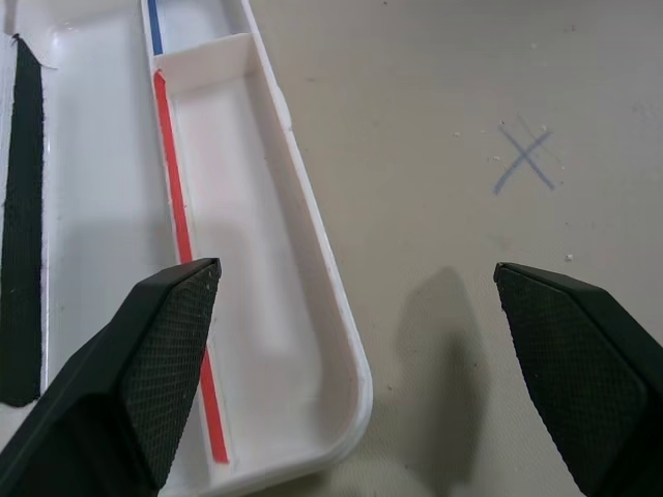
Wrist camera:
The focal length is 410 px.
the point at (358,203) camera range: 13.1cm
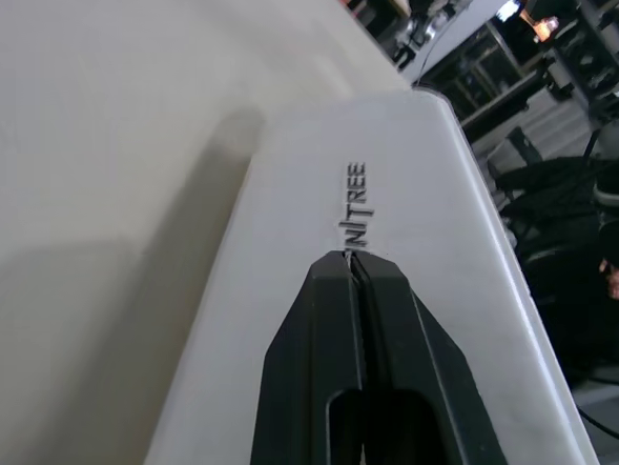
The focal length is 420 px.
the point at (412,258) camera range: 11.0cm
